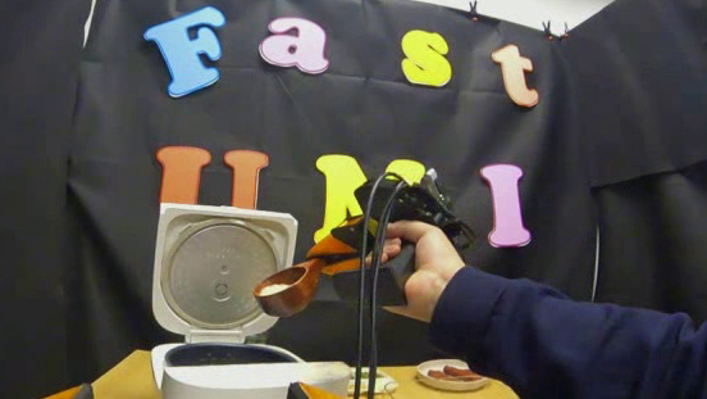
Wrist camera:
Who is nearer to the camera, the spot at 110,279 or the spot at 461,178?
Closer: the spot at 110,279
Taking 80 cm as the threshold, is the spot at 359,25 beyond it from the camera? Yes or no?
yes
Need depth of the spot at 486,386 from the camera.
I'd say 85 cm.
If you stretched a string from the spot at 461,178 straight to the spot at 366,59, how long would it be?
The distance is about 52 cm.
Tell me how far into the scene the spot at 366,59 sits, measured from the camera.
Approximately 129 cm.
